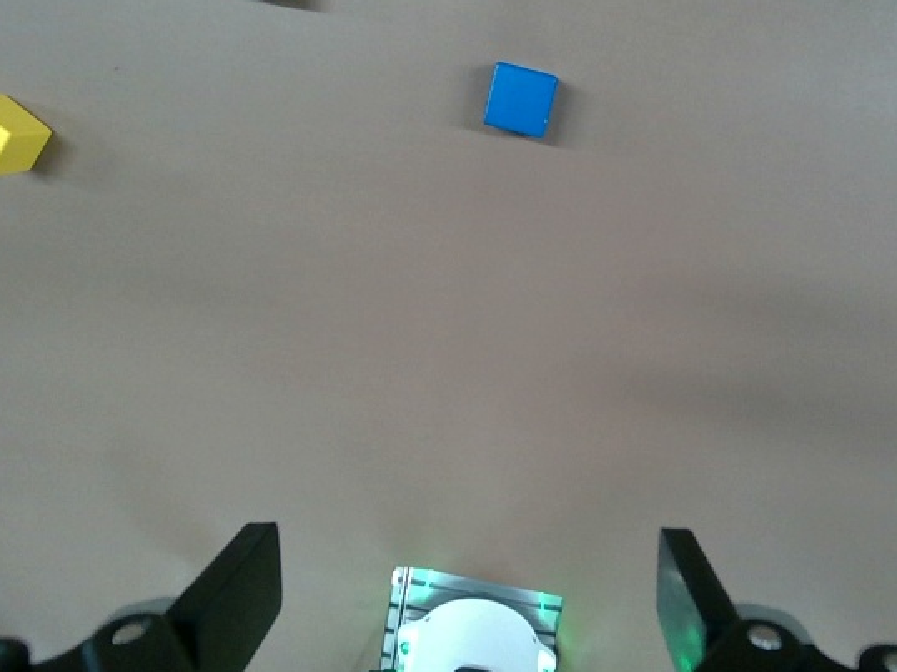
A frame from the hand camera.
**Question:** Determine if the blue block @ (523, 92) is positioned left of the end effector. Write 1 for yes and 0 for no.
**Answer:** 0

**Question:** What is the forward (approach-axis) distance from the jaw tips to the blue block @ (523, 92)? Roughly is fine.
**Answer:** 37 cm more.

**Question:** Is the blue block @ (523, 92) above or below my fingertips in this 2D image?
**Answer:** In the 2D image, the blue block @ (523, 92) is above the fingertips.

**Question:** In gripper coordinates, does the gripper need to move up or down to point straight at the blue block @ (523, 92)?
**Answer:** Shift up.

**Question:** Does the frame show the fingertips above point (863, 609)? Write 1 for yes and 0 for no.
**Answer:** 1.

